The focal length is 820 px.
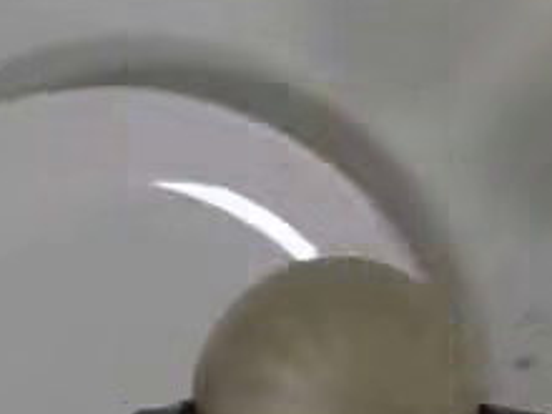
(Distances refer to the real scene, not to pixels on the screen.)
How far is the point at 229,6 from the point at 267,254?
0.383ft

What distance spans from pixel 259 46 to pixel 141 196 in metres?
0.089

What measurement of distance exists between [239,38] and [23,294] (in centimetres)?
15.7

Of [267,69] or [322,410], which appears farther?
[267,69]

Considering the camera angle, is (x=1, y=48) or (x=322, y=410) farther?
(x=1, y=48)

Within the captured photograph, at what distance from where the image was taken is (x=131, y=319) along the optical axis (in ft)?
1.290

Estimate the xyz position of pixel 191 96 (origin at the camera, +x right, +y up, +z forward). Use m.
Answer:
(-0.039, 0.051, 0.386)

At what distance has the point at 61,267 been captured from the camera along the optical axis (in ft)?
1.269

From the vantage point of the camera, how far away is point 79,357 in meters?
0.394

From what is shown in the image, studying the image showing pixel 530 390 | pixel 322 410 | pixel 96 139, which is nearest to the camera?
pixel 322 410

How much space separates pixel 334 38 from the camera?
1.272ft

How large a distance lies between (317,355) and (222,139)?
170 millimetres

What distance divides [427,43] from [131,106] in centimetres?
14.2

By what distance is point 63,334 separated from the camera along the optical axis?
39.2 cm

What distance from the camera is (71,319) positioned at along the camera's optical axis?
0.391m

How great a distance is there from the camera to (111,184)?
1.246 ft

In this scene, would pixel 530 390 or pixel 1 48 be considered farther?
pixel 530 390

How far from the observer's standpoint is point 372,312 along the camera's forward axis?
22.8 centimetres

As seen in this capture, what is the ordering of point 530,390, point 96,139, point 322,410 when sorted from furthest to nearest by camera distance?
point 530,390
point 96,139
point 322,410

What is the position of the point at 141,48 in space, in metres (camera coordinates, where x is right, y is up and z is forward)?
(-0.062, 0.073, 0.383)

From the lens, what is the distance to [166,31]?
0.383 m

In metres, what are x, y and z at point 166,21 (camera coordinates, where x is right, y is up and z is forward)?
(-0.050, 0.085, 0.382)

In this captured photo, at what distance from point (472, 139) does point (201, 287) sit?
14.9cm
